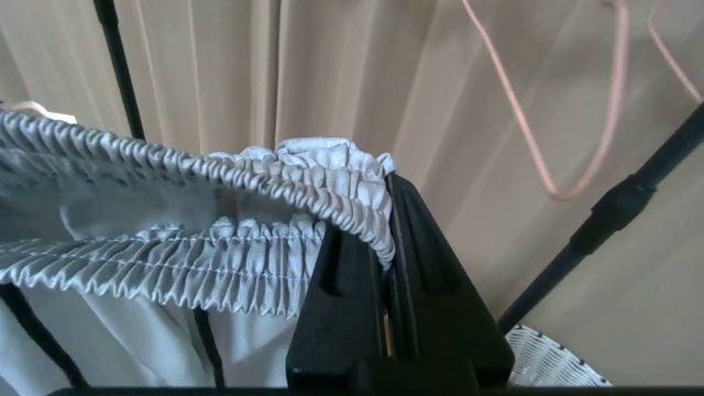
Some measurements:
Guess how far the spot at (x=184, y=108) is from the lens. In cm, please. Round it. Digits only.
91
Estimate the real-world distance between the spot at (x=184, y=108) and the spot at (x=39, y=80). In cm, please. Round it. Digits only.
49
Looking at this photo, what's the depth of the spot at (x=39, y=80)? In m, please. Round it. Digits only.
1.01
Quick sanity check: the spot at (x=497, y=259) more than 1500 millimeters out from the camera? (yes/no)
No.
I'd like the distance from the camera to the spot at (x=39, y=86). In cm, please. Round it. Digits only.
103
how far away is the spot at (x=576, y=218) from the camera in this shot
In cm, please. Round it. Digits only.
66
